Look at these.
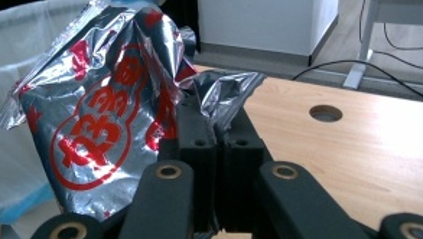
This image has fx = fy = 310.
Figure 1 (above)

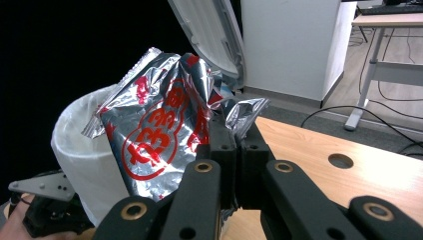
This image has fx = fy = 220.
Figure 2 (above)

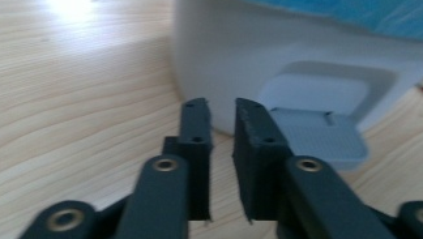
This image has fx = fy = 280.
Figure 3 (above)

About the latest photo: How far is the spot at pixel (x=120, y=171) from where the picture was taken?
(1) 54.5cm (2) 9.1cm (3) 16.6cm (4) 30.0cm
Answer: 3
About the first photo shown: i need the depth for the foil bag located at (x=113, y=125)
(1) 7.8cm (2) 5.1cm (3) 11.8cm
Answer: 3
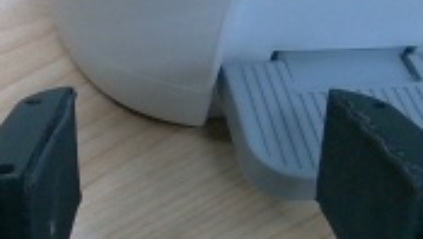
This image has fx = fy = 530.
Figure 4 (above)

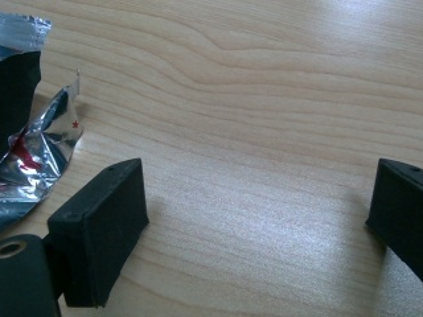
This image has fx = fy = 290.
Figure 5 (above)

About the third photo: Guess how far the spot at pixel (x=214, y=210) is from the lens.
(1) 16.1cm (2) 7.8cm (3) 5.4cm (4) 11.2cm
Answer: 1
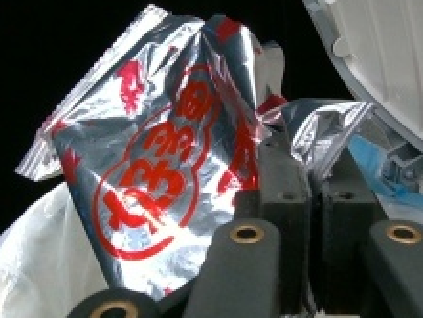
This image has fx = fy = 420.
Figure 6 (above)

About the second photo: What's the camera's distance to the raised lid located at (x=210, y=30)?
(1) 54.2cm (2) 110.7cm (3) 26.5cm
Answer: 3
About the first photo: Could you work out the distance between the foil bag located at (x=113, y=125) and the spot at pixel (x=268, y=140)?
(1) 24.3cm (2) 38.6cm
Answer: 2
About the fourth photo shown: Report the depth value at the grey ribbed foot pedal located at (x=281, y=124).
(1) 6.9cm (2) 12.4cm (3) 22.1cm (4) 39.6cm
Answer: 2
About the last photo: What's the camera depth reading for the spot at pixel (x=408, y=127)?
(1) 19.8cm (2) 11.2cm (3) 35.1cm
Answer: 1
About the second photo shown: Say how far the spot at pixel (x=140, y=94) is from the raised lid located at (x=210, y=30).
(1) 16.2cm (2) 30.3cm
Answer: 1
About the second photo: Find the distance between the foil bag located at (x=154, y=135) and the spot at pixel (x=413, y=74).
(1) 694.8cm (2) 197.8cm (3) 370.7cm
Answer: 2
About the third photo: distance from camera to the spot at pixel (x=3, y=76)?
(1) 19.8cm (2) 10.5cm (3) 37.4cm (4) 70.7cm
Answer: 1
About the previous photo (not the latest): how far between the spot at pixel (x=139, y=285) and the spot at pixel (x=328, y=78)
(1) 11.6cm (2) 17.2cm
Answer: 1
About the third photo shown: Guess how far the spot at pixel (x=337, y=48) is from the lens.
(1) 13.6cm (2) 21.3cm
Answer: 1
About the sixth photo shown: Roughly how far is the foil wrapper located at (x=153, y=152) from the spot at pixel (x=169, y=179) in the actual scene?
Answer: 1.1cm
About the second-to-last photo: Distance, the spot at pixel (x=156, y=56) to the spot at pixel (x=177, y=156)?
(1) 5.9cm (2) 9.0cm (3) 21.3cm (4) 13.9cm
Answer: 1
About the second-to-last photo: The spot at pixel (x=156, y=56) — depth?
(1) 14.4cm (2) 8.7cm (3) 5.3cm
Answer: 1
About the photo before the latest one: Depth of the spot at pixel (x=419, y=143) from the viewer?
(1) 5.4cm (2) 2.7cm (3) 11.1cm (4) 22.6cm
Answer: 3
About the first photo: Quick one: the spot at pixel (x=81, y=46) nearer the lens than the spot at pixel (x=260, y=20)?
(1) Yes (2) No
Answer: 1
